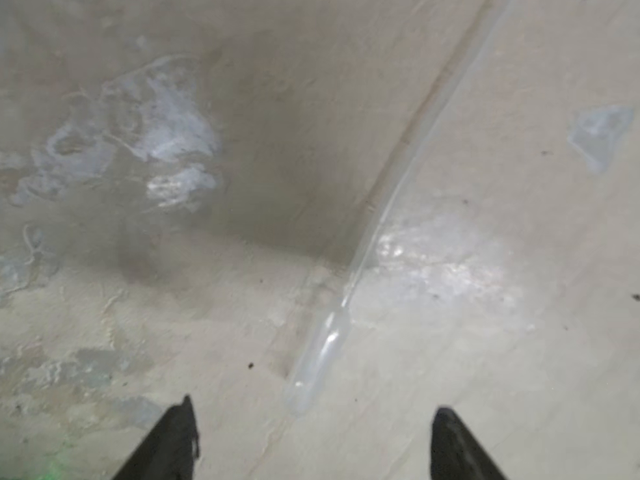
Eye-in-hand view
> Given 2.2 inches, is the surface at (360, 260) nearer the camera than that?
No.
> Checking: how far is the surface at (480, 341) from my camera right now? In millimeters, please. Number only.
142
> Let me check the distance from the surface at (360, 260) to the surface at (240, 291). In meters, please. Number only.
0.035
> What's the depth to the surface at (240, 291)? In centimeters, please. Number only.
12.8
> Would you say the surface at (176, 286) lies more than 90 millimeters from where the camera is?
Yes.
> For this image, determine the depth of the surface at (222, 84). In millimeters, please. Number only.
102
